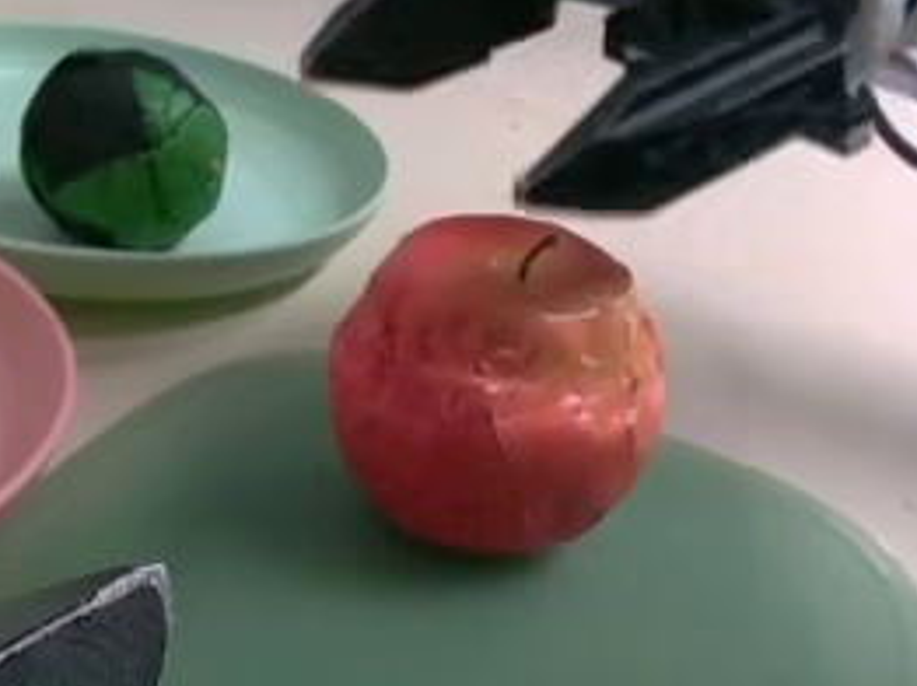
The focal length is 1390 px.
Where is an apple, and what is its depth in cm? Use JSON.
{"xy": [495, 383], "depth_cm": 28.5}
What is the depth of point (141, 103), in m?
0.39
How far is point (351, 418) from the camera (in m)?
0.30
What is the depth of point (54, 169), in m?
0.39
